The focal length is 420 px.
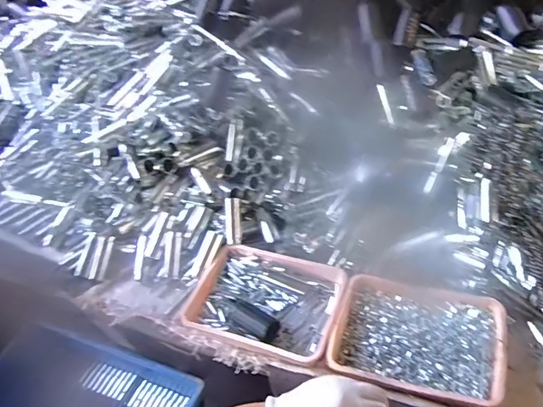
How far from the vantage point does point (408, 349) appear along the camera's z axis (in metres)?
0.494

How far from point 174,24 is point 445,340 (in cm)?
67.5

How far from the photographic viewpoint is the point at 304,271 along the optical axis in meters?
0.597

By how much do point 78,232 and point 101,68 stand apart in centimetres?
27.6

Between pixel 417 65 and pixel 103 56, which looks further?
pixel 103 56

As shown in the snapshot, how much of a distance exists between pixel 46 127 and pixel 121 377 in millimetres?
481

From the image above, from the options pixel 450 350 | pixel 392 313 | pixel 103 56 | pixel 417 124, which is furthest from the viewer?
pixel 103 56

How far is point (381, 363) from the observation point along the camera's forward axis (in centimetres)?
48.8

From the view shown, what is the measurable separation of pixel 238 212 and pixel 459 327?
35.3cm

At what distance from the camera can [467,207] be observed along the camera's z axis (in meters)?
0.562

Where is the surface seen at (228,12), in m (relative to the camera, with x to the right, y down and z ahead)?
(-0.063, -0.302, 0.704)

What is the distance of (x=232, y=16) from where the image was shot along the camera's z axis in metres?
0.707

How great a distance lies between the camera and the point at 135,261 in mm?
671

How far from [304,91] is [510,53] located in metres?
0.317

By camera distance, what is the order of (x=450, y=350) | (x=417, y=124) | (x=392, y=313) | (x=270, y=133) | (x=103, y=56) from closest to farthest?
(x=450, y=350) → (x=392, y=313) → (x=417, y=124) → (x=270, y=133) → (x=103, y=56)

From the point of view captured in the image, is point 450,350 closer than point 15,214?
Yes

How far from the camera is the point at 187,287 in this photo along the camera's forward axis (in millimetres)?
627

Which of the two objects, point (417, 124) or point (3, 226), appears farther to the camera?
point (3, 226)

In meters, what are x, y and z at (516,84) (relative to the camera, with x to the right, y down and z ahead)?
(0.370, -0.179, 0.594)

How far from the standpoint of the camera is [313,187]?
656 mm

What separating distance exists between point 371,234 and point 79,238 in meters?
0.467

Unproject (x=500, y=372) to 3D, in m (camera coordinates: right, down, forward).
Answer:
(0.262, 0.194, 0.434)

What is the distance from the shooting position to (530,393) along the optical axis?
0.437 meters
